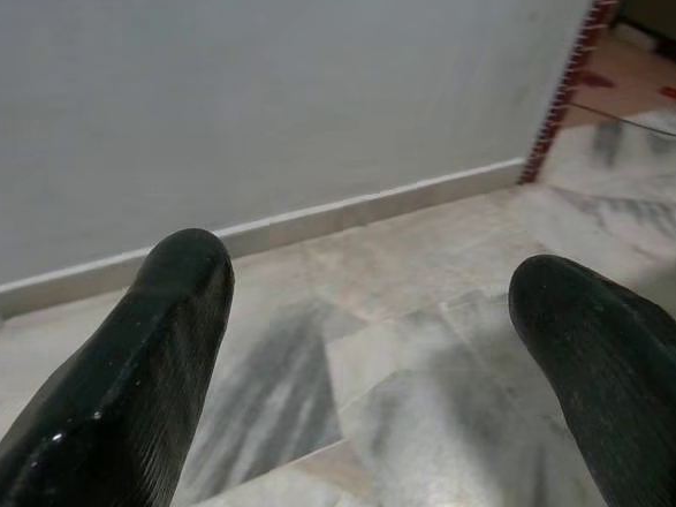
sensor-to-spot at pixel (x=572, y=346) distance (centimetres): 8.0
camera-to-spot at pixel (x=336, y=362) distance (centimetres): 90.9
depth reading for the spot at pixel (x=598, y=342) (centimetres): 7.3
